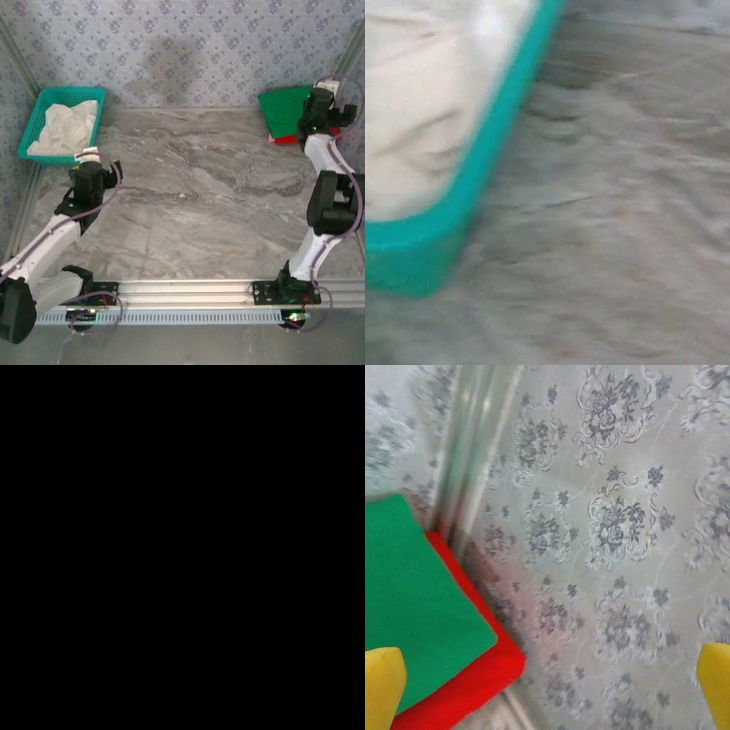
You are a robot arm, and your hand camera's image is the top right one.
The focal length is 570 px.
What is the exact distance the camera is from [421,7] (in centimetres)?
39.3

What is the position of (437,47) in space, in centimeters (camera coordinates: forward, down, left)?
(35.7, -8.3, 6.8)

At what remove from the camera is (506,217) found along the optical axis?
35.1 centimetres

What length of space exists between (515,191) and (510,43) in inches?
3.60

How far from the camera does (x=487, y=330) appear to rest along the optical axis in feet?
0.978

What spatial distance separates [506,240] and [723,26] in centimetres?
29.9

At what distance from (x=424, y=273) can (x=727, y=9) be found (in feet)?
1.184

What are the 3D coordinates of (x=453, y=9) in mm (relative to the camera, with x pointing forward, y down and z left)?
(387, -116, 63)

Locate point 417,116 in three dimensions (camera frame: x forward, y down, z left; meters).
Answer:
(0.341, -0.038, 0.077)

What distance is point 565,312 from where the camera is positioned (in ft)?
1.002

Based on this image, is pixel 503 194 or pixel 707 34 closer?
pixel 503 194

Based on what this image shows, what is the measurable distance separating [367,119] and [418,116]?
3.0cm

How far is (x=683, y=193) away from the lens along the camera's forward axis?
36.3cm

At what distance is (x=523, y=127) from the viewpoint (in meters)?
0.406

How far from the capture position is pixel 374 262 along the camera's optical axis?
0.858ft

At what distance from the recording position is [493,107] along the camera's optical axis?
25.9 cm

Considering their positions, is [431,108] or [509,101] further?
[431,108]

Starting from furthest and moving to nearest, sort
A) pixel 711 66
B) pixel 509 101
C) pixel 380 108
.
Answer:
1. pixel 711 66
2. pixel 380 108
3. pixel 509 101

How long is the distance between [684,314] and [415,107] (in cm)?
19.7

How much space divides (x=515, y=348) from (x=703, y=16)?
349 mm

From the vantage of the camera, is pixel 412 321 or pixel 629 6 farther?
pixel 629 6

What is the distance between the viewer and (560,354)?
28.9 cm

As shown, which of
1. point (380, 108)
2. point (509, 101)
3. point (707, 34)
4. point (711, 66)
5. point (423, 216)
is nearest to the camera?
point (423, 216)
